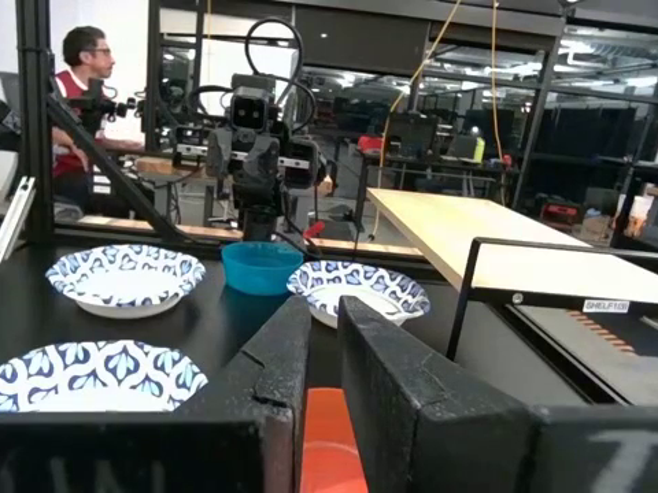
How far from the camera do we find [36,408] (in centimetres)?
31.3

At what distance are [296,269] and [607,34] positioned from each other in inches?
193.19

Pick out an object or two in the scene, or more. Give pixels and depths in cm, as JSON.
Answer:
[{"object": "red bowl", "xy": [324, 441], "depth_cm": 34.0}]

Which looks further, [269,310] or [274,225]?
[274,225]

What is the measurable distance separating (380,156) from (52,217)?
3.673m

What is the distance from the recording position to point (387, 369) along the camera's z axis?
7.1 centimetres

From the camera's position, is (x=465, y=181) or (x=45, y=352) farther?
(x=465, y=181)

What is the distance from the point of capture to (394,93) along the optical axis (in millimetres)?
4226

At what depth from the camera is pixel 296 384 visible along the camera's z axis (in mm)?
65

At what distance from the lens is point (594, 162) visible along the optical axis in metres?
4.533

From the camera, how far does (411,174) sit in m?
4.458

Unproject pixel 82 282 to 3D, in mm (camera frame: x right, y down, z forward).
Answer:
(-305, 45, 528)

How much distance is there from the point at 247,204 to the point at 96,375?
40.6 centimetres

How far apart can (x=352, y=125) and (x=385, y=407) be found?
4365 millimetres

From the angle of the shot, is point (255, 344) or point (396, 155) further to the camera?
point (396, 155)

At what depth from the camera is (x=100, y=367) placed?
13.78 inches

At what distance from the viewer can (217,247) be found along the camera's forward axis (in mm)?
733

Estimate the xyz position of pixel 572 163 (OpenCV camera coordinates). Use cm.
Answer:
(238.6, -81.7, 460.1)
